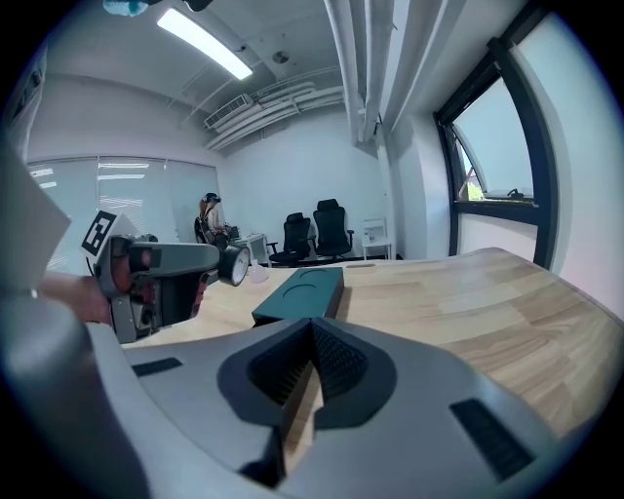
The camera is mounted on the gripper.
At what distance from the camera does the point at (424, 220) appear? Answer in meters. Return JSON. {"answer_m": 1.24}
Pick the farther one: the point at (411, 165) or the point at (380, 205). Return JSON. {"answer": "point at (380, 205)"}
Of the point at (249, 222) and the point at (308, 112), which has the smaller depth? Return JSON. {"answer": "point at (308, 112)"}
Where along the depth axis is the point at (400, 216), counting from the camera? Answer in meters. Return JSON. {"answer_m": 2.05}
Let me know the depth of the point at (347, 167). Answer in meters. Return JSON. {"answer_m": 2.24}
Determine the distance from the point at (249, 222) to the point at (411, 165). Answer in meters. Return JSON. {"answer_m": 2.94}
